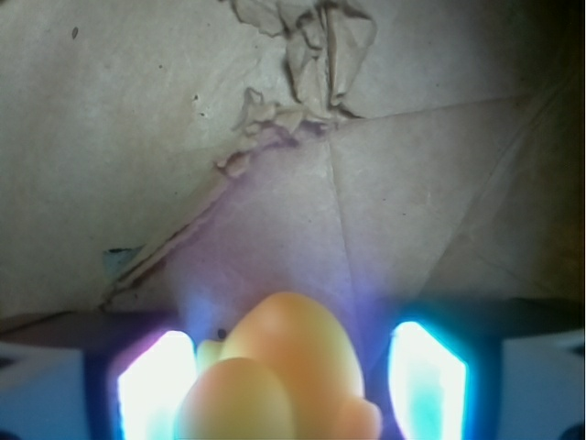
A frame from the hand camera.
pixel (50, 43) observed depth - 0.054 meters.
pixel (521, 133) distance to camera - 0.067 meters.
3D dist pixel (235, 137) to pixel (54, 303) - 0.052 meters.
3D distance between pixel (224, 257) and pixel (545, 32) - 0.093 meters.
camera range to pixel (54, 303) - 0.060 meters.
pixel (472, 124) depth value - 0.066 meters.
